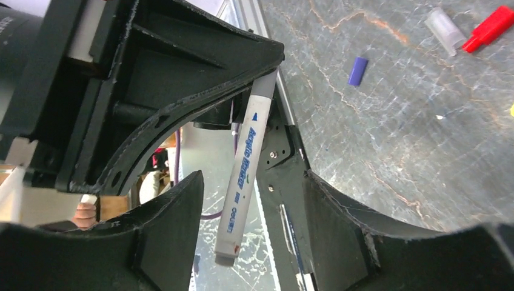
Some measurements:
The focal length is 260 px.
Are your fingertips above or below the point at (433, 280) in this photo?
In the photo, the fingertips are above the point at (433, 280).
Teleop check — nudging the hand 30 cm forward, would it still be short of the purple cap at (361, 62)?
Nope
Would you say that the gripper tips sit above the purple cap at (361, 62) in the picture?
Nope.
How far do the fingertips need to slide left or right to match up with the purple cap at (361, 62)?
Roughly 11.8 cm right.
